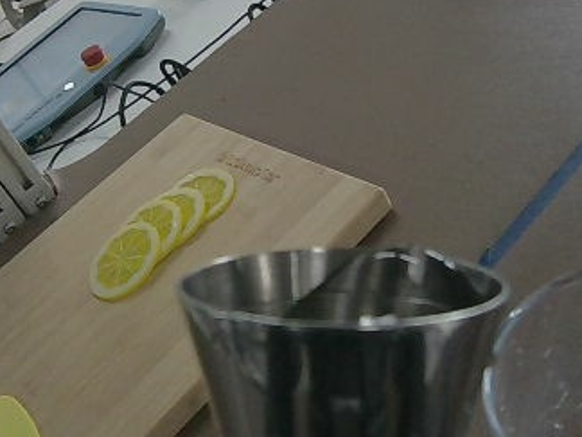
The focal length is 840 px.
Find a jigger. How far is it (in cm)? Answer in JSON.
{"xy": [345, 355], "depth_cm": 15.9}
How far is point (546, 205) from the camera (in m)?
0.486
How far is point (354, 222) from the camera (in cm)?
52.0
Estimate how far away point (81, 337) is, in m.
0.537
